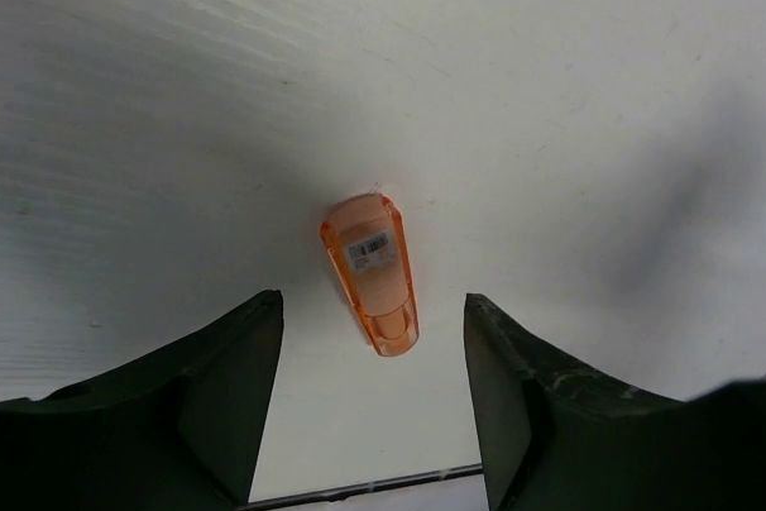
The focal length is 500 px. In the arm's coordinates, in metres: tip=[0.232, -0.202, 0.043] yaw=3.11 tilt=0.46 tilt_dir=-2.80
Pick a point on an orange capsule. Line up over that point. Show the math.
Orange capsule: at (363, 230)
Where the gripper would land: (344, 257)
Error right in the image ≈ 0.007 m
Error up in the image ≈ 0.009 m
Image right, in the arm's axes = (cos(yaw), sin(yaw)) = (cos(3.11), sin(3.11)) = (-1.000, 0.032)
Image up, in the arm's axes = (-sin(yaw), cos(yaw)) = (-0.032, -1.000)
Move = error right · image right + error up · image up = 0.007 · (-1.000, 0.032) + 0.009 · (-0.032, -1.000) = (-0.007, -0.009) m
New position = tip + move = (0.232, -0.202) + (-0.007, -0.009) = (0.225, -0.211) m
Length of the move = √((-0.007)² + (-0.009)²) = 0.011 m
Already lined up (within 0.02 m)? 0.011 < 0.02, so yes
